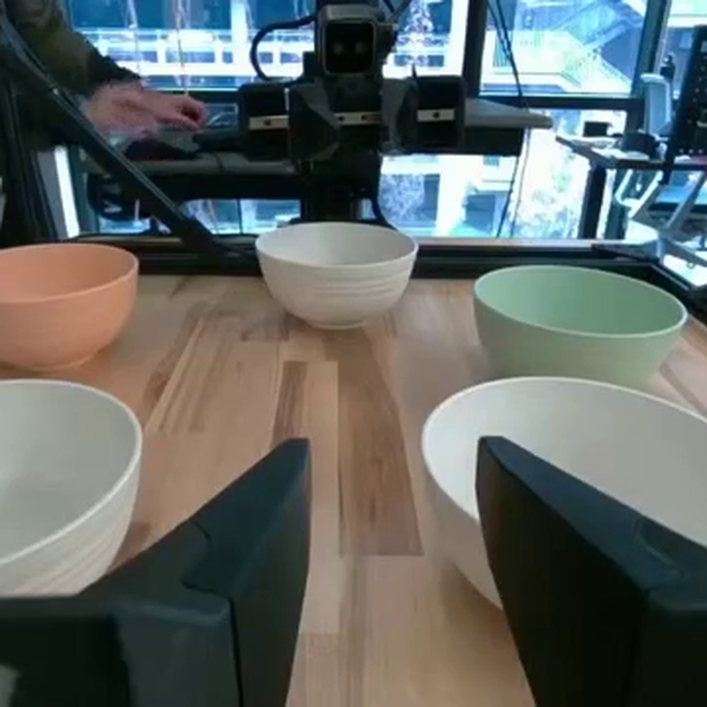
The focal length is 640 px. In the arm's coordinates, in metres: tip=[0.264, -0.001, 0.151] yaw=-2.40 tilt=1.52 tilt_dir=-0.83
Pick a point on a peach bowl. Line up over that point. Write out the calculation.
Peach bowl: pixel (8, 311)
Where the gripper would land: below the image
Error right in the image: about -0.242 m
Error up in the image: about 0.331 m
Image right, in the arm's axes = (cos(yaw), sin(yaw)) = (cos(-2.40), sin(-2.40)) = (-0.737, -0.675)
Image up, in the arm's axes = (-sin(yaw), cos(yaw)) = (0.675, -0.737)
Move = error right * image right + error up * image up = -0.242 * (-0.737, -0.675) + 0.331 * (0.675, -0.737) = (0.402, -0.081) m
New position = tip + move = (0.264, -0.001) + (0.402, -0.081) = (0.666, -0.082) m
Distance to move = sqrt(0.402^2 + (-0.081)^2) = 0.410 m
Lined up already (within 0.02 m)? 0.410 >= 0.02, so no
